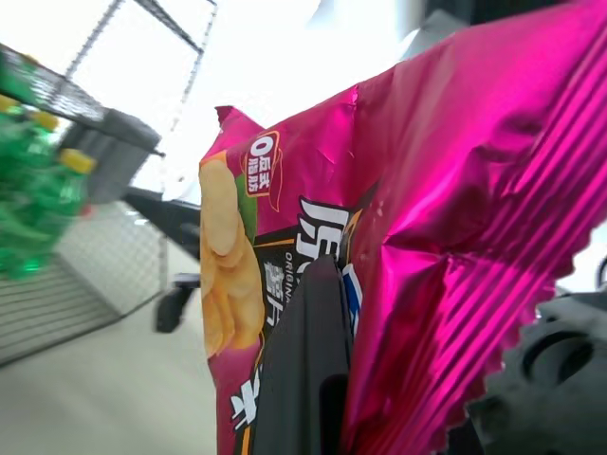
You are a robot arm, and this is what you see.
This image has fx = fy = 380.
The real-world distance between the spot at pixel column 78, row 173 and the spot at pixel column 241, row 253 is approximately three hundred thirty-eight millimetres.
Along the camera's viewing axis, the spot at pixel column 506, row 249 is sixty-four millimetres out.
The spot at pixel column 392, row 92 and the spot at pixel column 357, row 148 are eighteen millimetres apart.
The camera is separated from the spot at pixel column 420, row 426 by sixty-four millimetres.
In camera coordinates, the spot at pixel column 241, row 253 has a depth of one hundred forty-seven millimetres.
